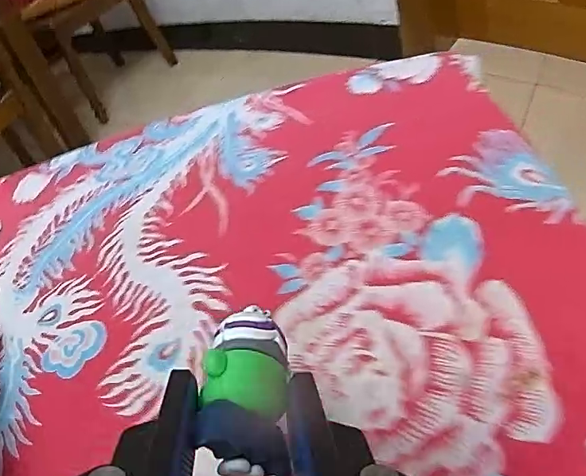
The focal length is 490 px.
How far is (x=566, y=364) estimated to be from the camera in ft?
0.54

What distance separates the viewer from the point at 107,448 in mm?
182

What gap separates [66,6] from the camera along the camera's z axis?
4.606ft

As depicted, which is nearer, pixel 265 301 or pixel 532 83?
pixel 265 301

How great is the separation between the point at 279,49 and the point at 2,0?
935 mm

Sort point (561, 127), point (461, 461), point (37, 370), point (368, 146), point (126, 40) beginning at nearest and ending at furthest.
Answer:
point (461, 461)
point (37, 370)
point (368, 146)
point (561, 127)
point (126, 40)

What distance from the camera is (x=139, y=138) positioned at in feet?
1.15

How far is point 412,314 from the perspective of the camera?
0.20 m

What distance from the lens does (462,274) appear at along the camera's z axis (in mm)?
206

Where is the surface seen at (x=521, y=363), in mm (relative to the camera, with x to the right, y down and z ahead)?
(89, 47, 171)

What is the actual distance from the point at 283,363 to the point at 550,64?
4.824 ft

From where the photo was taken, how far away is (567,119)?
107.9 centimetres

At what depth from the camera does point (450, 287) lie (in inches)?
7.99

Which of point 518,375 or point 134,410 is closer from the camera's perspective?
point 518,375

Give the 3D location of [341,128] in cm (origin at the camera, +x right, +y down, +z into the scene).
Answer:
(3.0, -6.8, 29.9)

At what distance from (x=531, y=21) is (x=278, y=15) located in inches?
32.19

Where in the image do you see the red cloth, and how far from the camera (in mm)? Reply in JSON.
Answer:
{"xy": [405, 306], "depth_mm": 202}

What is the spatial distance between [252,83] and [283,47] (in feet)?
0.70
